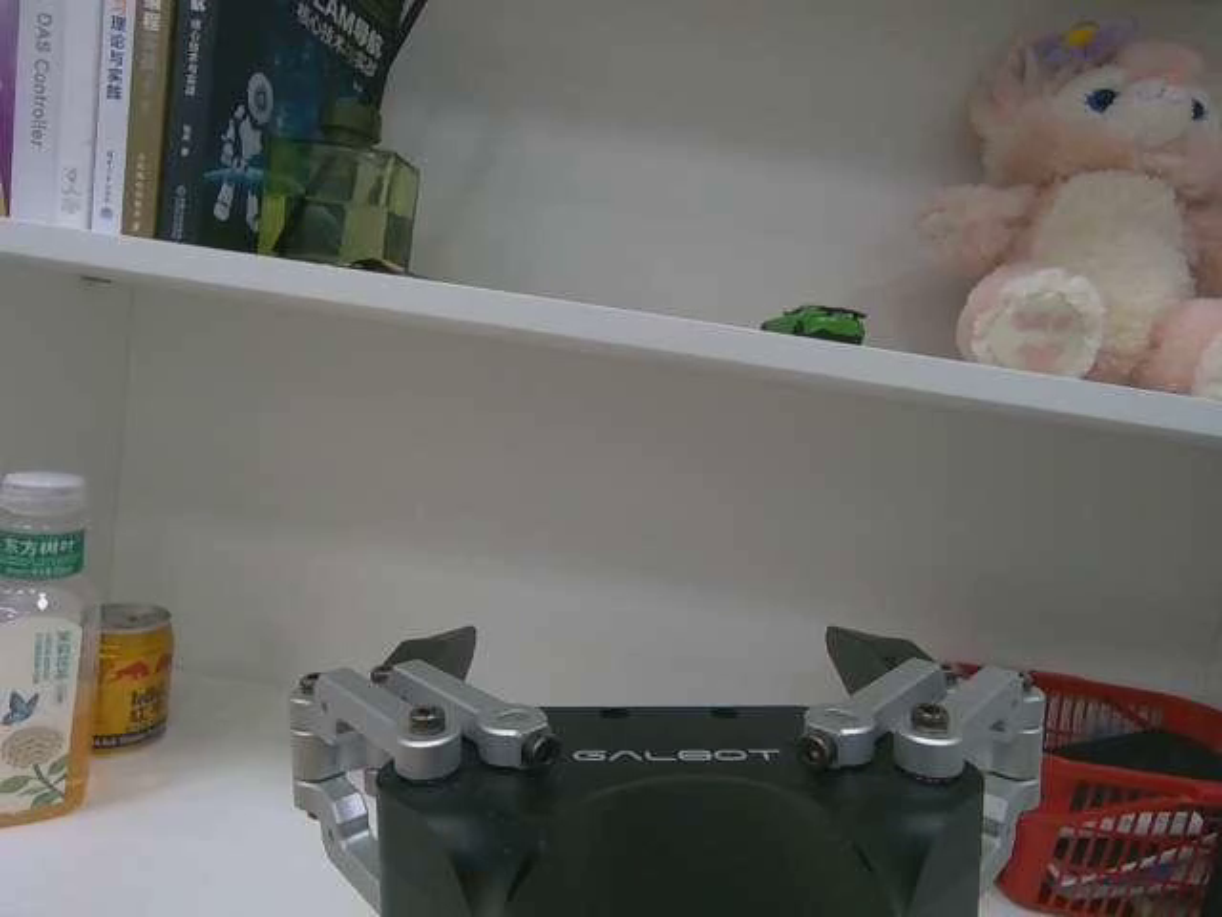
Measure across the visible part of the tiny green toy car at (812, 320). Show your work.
True span ≈ 4.9 cm
Opposite edges: (777, 316), (866, 328)
Span in pixels = √((866 − 777)² + (328 − 316)²) = 90 px
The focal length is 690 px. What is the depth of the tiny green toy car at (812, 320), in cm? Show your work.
Depth = focal length × true span ÷ span in pixels = 690 × 4.9 ÷ 90 = 37.6 cm
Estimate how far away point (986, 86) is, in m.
0.502
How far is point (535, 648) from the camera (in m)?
0.572
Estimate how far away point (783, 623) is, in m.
0.566
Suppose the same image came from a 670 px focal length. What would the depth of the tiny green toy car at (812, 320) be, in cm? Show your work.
Depth = focal length × true span ÷ span in pixels = 670 × 4.9 ÷ 90 = 36.5 cm
